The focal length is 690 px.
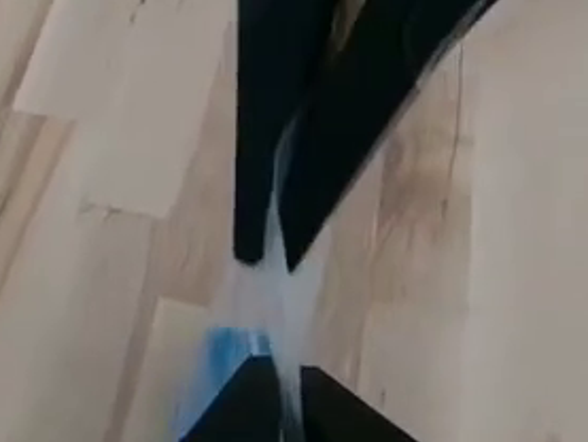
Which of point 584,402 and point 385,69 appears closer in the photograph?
point 385,69

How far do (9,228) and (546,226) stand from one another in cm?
24.4

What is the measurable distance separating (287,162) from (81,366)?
0.629ft

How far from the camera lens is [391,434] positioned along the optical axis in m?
0.08

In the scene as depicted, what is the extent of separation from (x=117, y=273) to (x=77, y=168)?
5.4 cm

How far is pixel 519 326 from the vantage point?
1.014 feet

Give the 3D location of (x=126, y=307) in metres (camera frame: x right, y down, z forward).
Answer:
(-0.070, 0.036, 0.279)

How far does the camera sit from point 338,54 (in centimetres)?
10.1

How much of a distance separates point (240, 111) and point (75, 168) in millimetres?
218

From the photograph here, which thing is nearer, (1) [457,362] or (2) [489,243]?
(1) [457,362]

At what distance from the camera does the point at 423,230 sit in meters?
0.32

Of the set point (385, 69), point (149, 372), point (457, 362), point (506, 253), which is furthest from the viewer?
point (506, 253)

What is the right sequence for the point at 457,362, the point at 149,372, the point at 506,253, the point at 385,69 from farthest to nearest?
the point at 506,253 > the point at 457,362 > the point at 149,372 > the point at 385,69

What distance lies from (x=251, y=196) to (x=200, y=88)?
23.8 cm

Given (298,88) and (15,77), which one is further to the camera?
(15,77)

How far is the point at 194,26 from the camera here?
0.35 metres

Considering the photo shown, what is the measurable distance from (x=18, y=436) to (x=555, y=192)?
0.27 m

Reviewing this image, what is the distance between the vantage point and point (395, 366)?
29.0 cm

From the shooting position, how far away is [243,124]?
0.346 ft

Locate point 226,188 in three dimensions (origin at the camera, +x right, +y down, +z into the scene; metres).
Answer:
(-0.032, -0.014, 0.313)

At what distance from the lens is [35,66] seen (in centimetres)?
32.3

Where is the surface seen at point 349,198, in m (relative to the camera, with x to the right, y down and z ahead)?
(0.024, -0.010, 0.322)

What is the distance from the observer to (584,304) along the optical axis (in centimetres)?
32.0
